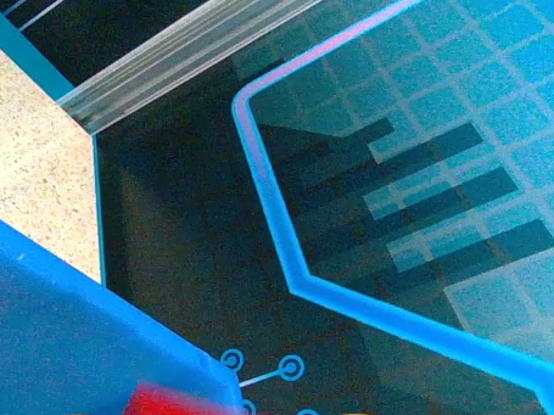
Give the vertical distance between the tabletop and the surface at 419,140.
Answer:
26.2 centimetres
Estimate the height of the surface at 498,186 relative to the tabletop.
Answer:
28.7 centimetres
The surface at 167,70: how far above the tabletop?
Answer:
9.2 centimetres
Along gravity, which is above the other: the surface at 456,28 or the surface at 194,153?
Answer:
The surface at 456,28
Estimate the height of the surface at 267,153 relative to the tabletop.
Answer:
15.7 centimetres
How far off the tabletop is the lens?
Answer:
19.8 centimetres
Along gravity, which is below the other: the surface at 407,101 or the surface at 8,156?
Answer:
The surface at 8,156
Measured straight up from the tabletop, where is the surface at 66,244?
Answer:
0.0 centimetres
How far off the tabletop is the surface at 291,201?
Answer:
16.2 centimetres
